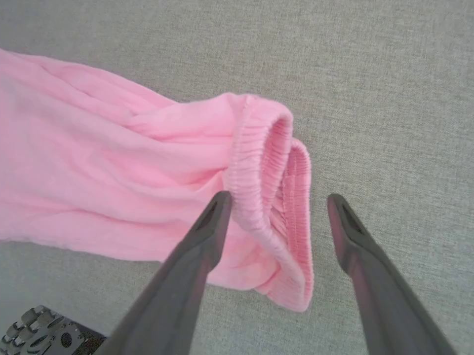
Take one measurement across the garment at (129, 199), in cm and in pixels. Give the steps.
Actual span ≈ 12.7 cm
Opposite edges: (116, 258), (154, 92)
Apparent span = √((154 − 116)² + (258 − 92)²) = 170 px
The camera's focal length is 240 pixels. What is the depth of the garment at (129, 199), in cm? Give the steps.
Distance from the camera = focal length × actual span / apparent span = 240 × 12.7 / 170 = 17.9 cm
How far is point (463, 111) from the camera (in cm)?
14.4
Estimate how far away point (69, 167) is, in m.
0.184
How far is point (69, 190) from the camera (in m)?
0.183
